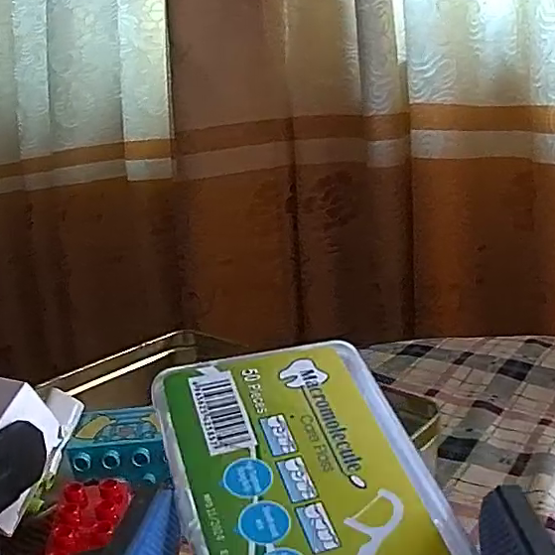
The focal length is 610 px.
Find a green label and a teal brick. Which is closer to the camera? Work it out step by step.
Green label: at (320, 496), depth ~ 11.3 cm
Teal brick: at (119, 448), depth ~ 29.0 cm
Depths: 11.3 < 29.0
Closer to the camera: green label
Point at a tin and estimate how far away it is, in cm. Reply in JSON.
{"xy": [141, 354], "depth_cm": 37.5}
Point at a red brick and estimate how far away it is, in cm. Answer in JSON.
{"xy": [88, 519], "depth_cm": 21.9}
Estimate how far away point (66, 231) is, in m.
1.055
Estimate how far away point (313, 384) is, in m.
0.133
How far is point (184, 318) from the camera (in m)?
0.885
